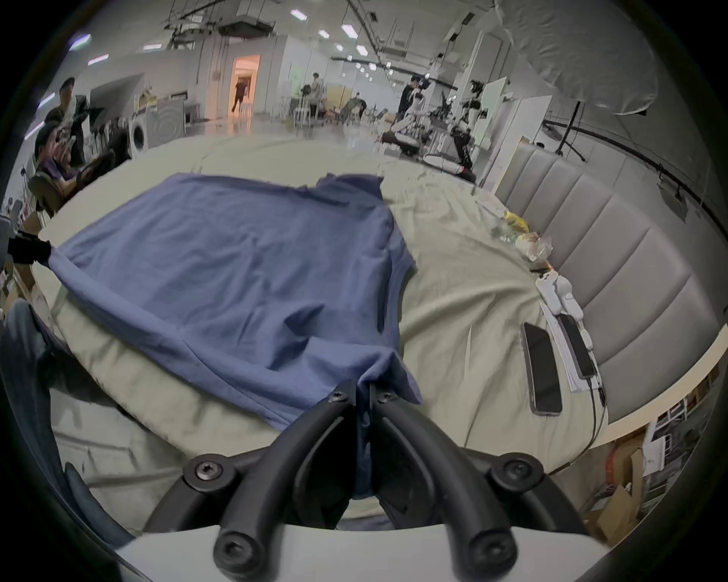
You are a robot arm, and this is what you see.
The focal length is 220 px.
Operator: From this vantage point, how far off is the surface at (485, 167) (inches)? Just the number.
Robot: 108.8
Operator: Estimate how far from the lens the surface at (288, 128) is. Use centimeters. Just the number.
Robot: 368.8
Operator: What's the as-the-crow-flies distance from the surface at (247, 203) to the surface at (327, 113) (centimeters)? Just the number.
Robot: 666.9
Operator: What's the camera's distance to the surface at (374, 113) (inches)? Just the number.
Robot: 189.6
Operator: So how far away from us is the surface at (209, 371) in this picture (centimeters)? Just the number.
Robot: 15.3
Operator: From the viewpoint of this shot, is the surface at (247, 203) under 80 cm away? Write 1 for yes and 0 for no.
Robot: 1
